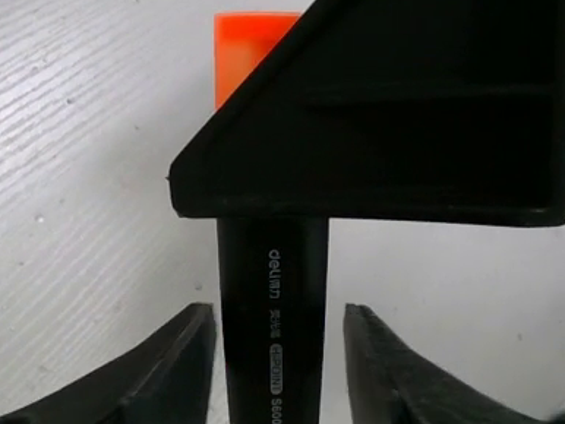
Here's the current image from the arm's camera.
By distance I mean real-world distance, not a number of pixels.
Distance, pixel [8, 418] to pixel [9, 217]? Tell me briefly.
Just about 15.1 cm.

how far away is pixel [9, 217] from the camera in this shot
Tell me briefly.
Roughly 21.1 cm.

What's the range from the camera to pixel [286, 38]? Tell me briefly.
Close to 11.1 cm.

